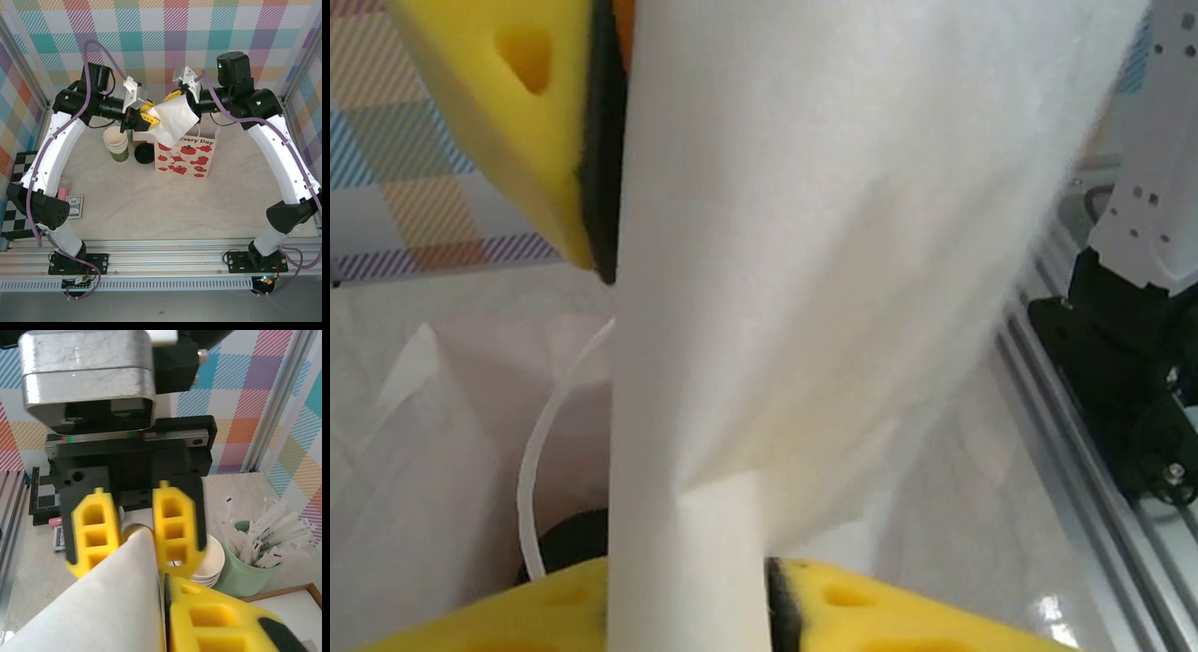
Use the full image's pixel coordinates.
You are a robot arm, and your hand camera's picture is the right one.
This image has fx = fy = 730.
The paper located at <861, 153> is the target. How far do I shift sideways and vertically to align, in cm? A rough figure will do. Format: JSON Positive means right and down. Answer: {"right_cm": 1, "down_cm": -6}
